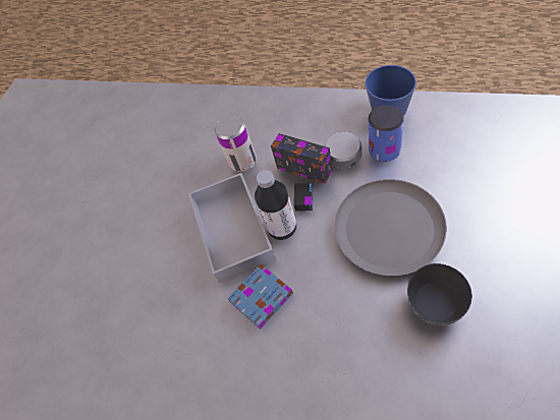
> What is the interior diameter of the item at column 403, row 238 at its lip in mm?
Approx. 219 mm.
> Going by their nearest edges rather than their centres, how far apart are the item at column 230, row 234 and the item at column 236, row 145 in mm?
Approx. 36 mm.
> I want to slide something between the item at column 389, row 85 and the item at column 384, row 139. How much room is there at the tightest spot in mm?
Approx. 34 mm.
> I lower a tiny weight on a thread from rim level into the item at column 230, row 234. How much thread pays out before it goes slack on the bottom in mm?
Approx. 40 mm.
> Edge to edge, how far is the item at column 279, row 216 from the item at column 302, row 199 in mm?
Approx. 14 mm.
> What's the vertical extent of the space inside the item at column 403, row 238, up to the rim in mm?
Approx. 16 mm.
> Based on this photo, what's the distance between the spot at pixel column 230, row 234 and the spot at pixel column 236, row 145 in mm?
Approx. 190 mm.
